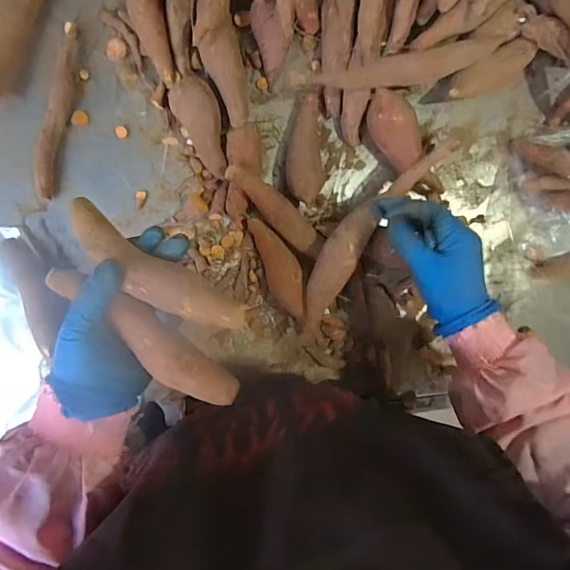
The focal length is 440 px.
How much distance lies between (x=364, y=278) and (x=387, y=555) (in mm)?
331

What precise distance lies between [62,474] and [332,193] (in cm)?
37.0

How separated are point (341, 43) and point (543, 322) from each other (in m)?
0.41

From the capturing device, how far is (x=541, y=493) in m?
0.34

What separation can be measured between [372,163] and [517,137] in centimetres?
18.5

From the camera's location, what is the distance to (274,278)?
1.513 feet

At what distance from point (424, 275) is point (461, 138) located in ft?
0.77

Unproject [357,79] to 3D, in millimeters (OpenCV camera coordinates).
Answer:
(77, -221, 457)

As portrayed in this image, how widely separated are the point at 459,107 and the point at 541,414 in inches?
13.79

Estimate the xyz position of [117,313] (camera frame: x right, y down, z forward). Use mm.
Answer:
(-118, 19, 306)

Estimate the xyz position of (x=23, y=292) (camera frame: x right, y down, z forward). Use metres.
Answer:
(-0.263, 0.006, 0.435)

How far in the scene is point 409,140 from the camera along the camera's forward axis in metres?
0.47

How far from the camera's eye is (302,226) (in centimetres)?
47.7

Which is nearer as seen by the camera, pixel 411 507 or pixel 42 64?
pixel 411 507

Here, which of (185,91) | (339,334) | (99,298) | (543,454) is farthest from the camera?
(339,334)

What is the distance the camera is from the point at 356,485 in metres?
0.23

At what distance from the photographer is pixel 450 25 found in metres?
0.45

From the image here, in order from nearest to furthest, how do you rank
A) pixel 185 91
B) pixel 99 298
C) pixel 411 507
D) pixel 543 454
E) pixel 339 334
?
pixel 411 507 < pixel 99 298 < pixel 543 454 < pixel 185 91 < pixel 339 334

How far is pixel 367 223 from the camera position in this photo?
44.0 cm

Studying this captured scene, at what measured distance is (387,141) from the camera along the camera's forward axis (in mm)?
473

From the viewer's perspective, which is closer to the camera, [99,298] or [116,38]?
[99,298]

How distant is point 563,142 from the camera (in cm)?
51.2
